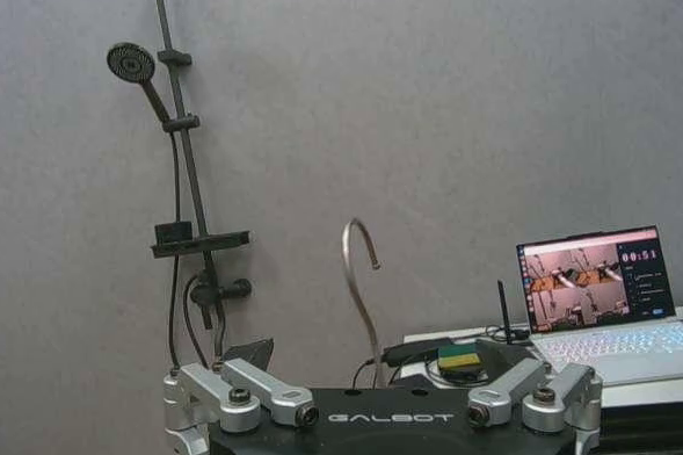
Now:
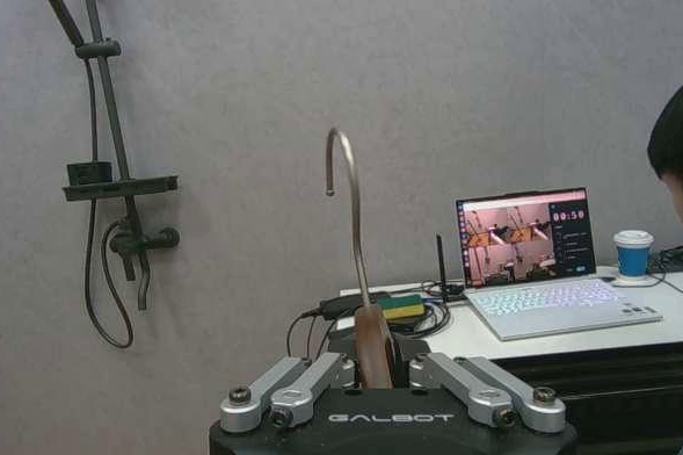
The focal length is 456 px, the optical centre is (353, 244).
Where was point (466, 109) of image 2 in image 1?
[523, 153]
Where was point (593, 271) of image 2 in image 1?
[671, 313]
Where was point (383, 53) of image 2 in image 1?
[436, 106]
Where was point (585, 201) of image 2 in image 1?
[656, 240]
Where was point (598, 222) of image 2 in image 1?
[674, 261]
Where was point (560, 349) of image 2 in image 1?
[635, 401]
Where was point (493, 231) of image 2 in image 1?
[559, 274]
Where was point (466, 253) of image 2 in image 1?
[530, 298]
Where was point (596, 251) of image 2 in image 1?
[674, 292]
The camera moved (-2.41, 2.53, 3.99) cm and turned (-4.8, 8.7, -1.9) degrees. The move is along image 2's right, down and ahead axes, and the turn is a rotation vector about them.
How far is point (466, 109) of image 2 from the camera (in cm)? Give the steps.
Match in image 1: (523, 153)
Lens distortion: small
With the camera's turn undone = (523, 153) rotated by (4.8, -8.7, 1.9) degrees = (454, 122)
Shift in y = 122 − 109 = 13 px
Pixels from centre = 122 − 244 = -122 px
Depth = (focal length × move down − pixels from centre × move ahead) / shift = (456 × 2.53 − (-122) × 3.99) / 13 = (1153.68 − (-486.78)) / 13 = 1640.46 / 13 = 126.2 cm
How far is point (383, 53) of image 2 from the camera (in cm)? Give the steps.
Match in image 1: (436, 106)
Lens distortion: small
With the camera's turn undone = (436, 106) rotated by (4.8, -8.7, 1.9) degrees = (372, 68)
Shift in y = 68 − 53 = 15 px
Pixels from centre = 68 − 244 = -176 px
Depth = (focal length × move down − pixels from centre × move ahead) / shift = (456 × 2.53 − (-176) × 3.99) / 15 = (1153.68 − (-702.24)) / 15 = 1855.92 / 15 = 123.7 cm
